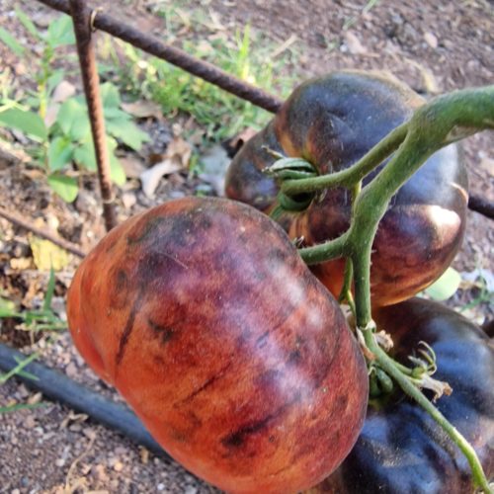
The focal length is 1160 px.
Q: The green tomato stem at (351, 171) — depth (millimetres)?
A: Approximately 435 mm
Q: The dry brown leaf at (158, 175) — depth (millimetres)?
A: Approximately 760 mm
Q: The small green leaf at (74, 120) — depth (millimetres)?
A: Approximately 674 mm
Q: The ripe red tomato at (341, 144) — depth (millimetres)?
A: Approximately 472 mm
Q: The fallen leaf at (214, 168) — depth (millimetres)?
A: Approximately 785 mm
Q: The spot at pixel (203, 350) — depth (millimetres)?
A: Approximately 415 mm
